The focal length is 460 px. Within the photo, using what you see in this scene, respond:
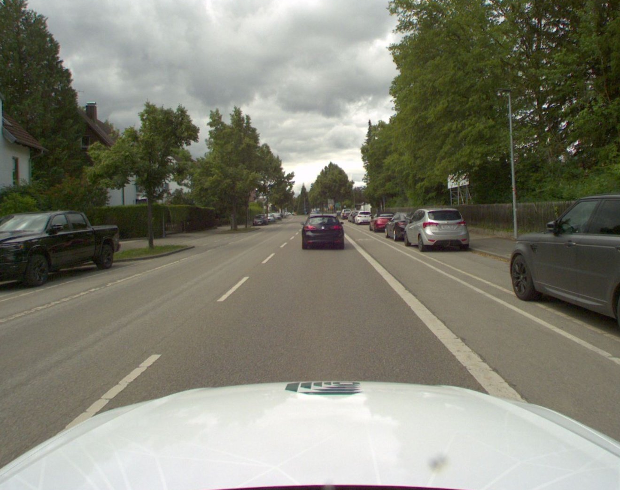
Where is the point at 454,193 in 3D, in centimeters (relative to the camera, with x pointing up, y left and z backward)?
(416, -1186, -3686)

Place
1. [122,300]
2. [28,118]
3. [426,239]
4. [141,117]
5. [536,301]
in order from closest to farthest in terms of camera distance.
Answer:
[536,301]
[122,300]
[426,239]
[141,117]
[28,118]

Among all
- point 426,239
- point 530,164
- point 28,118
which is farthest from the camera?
point 28,118

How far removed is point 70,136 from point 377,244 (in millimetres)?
24922

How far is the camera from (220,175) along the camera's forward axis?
126 feet

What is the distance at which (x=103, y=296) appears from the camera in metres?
9.23

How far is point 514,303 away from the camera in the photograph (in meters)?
7.39

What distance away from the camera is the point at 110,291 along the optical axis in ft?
32.6

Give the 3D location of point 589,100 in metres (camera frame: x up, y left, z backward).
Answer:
(5.71, -11.23, -17.74)

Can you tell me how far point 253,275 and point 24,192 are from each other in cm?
1658

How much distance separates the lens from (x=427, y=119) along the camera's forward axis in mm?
25384

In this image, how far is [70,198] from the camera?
70.7 feet

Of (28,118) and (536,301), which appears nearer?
(536,301)

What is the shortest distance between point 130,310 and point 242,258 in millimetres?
7908

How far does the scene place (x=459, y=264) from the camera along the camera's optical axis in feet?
41.3

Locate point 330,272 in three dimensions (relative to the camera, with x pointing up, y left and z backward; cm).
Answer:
(-66, -52, -1129)

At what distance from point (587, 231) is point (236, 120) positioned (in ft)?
120

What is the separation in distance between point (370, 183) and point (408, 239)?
4160 cm

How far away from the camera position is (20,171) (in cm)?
2527

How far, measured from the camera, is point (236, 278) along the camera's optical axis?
1082 cm

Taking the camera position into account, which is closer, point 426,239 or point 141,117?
point 426,239

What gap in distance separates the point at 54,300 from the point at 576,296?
364 inches

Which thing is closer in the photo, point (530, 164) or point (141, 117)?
point (530, 164)
